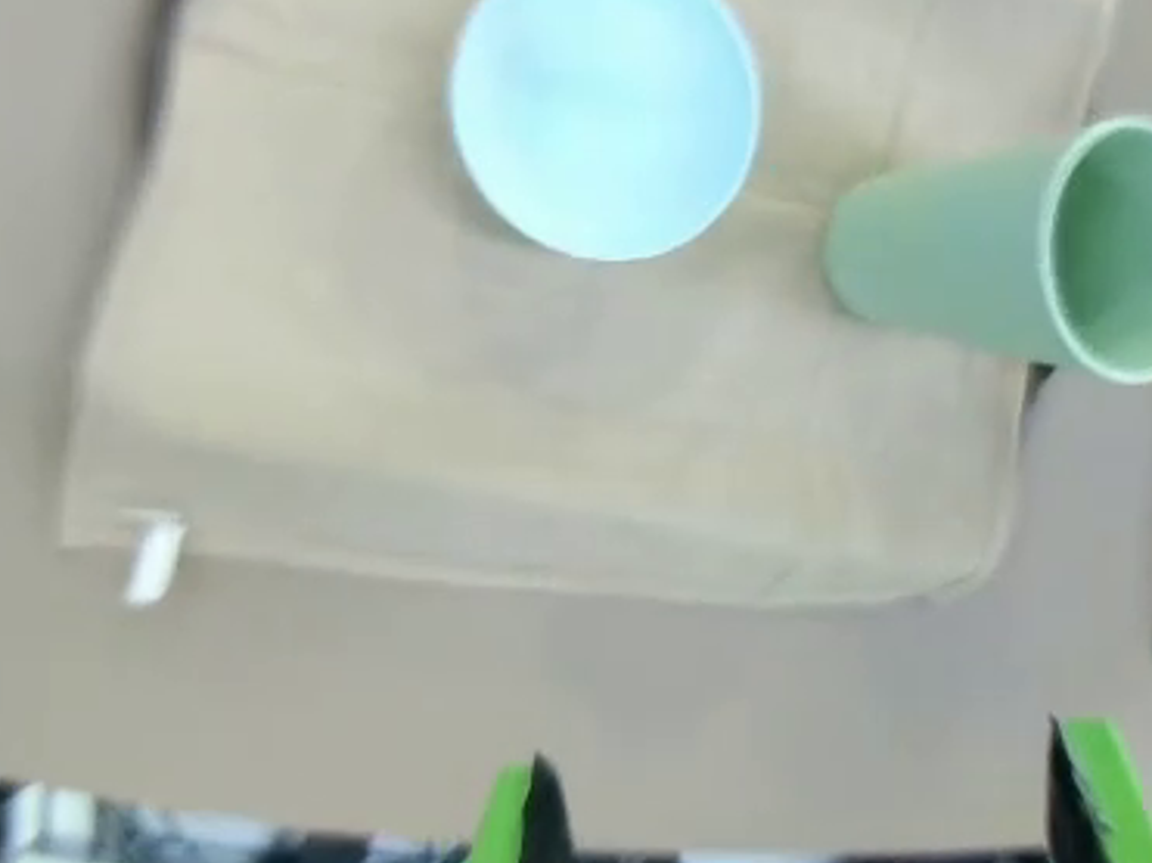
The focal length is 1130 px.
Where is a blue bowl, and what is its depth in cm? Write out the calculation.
Location: (607, 97)
Edge pixels: (448, 99), (762, 99)
Size in pixels = 762 − 448 = 314 px
Real size ≈ 11.6 cm
Distance from the camera = focal length × real size / size in pixels = 1130 × 11.6 / 314 = 41.7 cm
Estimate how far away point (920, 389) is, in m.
0.504
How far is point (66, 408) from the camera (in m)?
0.362
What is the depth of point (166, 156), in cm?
36.3
